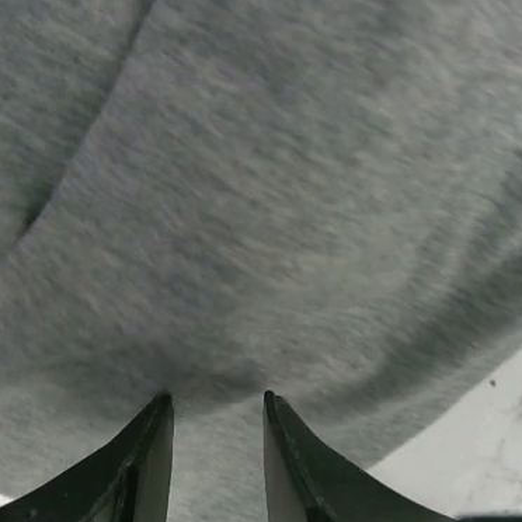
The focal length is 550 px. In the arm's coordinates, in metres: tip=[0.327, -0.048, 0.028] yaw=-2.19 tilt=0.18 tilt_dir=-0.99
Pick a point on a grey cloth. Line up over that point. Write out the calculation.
Grey cloth: pixel (49, 212)
Spot straight below the gripper: (214, 394)
Offset right in the image ~ -0.033 m
Offset up in the image ~ 0.057 m
Image right, in the arm's axes = (cos(yaw), sin(yaw)) = (cos(-2.19), sin(-2.19)) = (-0.580, -0.814)
Image up, in the arm's axes = (-sin(yaw), cos(yaw)) = (0.814, -0.580)
Move = offset right * image right + offset up * image up = -0.033 * (-0.580, -0.814) + 0.057 * (0.814, -0.580) = (0.066, -0.006) m
Goal = tip + move = (0.327, -0.048) + (0.066, -0.006) = (0.393, -0.054) m
Length of the move = sqrt(0.066**2 + (-0.006)**2) = 0.066 m
Lined up before moving (within 0.02 m)? 0.066 >= 0.02, so no
